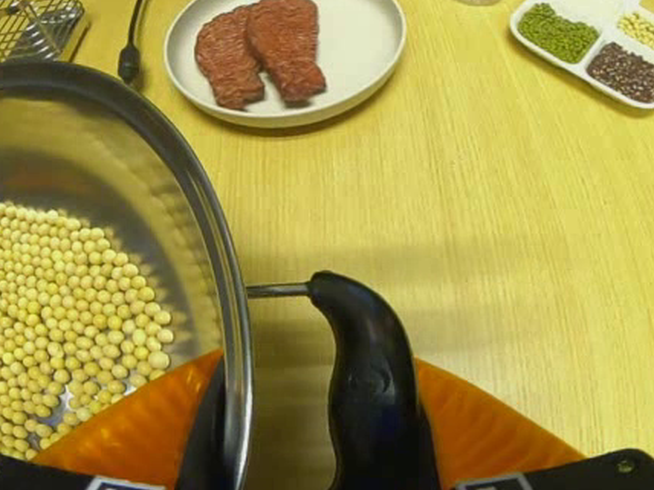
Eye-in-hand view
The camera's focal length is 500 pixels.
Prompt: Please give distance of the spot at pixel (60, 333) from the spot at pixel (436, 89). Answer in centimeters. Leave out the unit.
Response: 32.9

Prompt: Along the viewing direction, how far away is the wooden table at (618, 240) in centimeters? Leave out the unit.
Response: 29.3

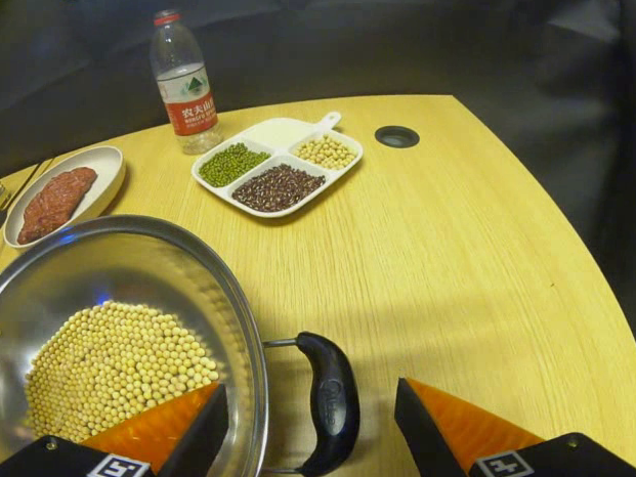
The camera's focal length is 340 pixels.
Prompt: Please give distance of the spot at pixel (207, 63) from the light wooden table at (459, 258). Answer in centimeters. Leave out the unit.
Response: 46.7

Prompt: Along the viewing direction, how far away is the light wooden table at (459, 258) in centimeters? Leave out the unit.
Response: 24.2

